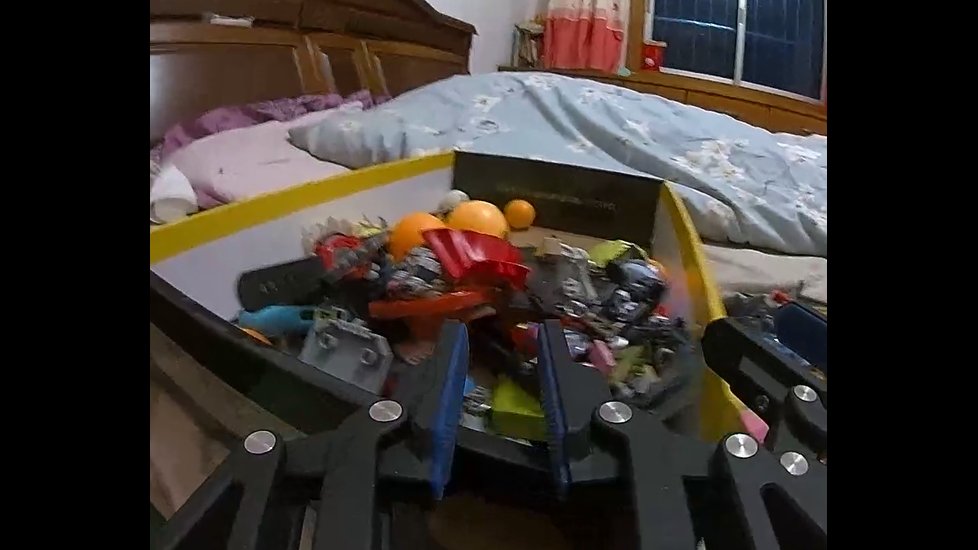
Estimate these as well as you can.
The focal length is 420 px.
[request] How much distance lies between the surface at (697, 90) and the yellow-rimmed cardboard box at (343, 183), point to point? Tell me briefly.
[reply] Best guess: 2516 mm.
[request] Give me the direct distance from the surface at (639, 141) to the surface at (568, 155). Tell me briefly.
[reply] Close to 148 mm.
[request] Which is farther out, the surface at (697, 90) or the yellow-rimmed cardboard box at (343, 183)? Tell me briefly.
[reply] It's the surface at (697, 90).
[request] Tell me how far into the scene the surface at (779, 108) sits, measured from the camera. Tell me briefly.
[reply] Roughly 1964 mm from the viewpoint.
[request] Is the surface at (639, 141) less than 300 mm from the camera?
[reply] no
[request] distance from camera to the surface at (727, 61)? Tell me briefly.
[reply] Looks like 2234 mm.
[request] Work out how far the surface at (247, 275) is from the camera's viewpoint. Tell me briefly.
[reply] The depth is 155 mm.
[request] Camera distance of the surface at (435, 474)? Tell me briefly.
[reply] It's roughly 74 mm from the lens.
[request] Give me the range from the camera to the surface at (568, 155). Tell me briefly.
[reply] Somewhere near 744 mm.
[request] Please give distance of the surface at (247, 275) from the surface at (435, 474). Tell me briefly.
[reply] That's roughly 128 mm.
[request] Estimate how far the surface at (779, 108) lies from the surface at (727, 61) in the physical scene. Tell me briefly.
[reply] Estimated: 546 mm.
